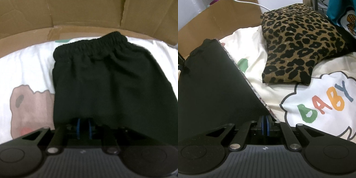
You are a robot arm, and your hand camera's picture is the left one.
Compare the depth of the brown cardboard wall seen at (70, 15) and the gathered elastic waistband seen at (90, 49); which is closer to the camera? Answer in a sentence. Checking the brown cardboard wall seen at (70, 15) against the gathered elastic waistband seen at (90, 49), the one with less depth is the gathered elastic waistband.
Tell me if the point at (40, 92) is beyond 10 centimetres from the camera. Yes.
